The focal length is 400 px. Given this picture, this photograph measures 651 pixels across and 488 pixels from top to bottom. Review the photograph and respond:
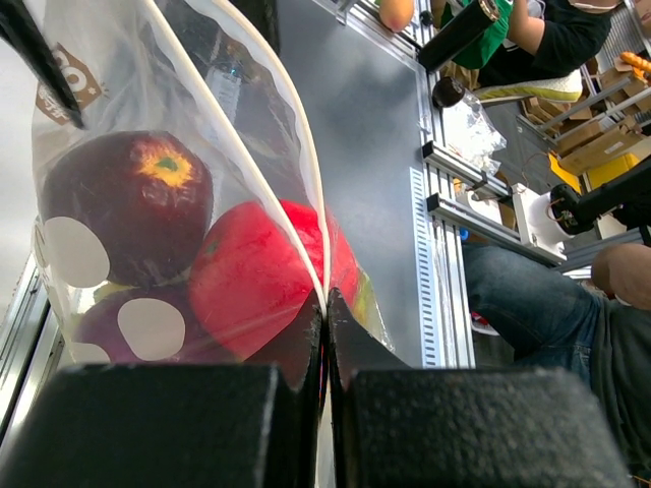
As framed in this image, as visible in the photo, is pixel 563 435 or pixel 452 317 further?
pixel 452 317

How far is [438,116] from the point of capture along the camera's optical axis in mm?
875

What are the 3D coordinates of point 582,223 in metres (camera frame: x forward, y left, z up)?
(0.834, -0.536, 0.051)

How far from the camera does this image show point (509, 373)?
3.5 cm

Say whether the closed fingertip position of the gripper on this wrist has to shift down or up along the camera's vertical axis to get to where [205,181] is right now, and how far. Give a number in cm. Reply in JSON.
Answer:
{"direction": "up", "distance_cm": 4.2}

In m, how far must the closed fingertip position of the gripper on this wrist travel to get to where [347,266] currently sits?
0.025

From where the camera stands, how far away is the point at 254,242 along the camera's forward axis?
0.464 ft

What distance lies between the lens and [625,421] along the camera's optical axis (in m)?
0.850

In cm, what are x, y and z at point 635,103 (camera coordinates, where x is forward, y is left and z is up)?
(331.4, -257.9, 121.3)

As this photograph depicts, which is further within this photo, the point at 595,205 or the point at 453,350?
the point at 595,205

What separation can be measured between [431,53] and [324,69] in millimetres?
341

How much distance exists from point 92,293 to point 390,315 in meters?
0.470

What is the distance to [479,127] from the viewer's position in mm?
1110

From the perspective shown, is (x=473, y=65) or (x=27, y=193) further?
(x=473, y=65)

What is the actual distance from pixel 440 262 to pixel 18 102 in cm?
61.1

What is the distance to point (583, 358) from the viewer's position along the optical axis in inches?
35.09

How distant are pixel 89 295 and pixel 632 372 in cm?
104.4

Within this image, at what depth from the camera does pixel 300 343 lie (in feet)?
0.305

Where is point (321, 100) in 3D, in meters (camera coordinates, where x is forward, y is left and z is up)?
(0.656, 0.012, 0.243)

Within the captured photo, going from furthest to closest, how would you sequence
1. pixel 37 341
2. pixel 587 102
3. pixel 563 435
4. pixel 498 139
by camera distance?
1. pixel 587 102
2. pixel 498 139
3. pixel 37 341
4. pixel 563 435

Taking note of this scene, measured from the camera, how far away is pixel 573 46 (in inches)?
52.79

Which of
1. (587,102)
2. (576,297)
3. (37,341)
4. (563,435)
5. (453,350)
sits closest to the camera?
(563,435)

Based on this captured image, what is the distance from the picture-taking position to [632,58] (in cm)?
321.0

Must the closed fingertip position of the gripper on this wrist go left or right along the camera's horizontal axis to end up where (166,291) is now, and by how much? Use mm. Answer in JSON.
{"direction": "left", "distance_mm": 58}

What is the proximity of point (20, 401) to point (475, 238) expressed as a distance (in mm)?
839

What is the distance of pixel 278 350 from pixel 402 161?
684mm

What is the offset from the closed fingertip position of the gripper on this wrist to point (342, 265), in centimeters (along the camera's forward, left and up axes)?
(1.8, -0.7, 1.0)
